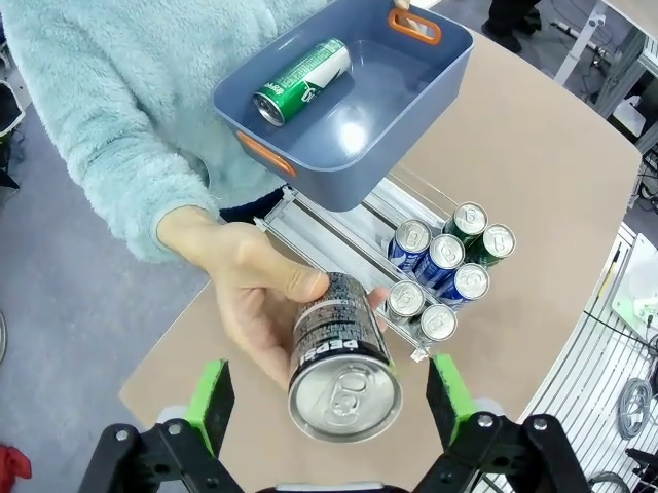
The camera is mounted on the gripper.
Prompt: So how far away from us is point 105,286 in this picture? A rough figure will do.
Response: roughly 160 centimeters

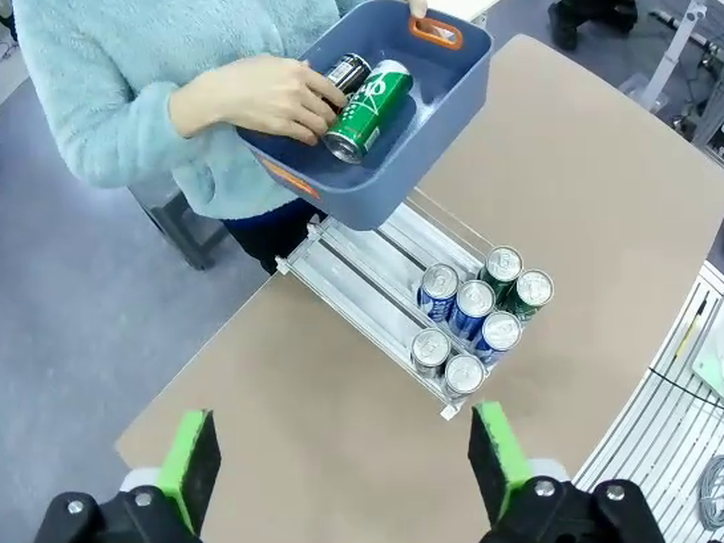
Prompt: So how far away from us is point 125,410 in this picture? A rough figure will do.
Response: roughly 163 centimeters

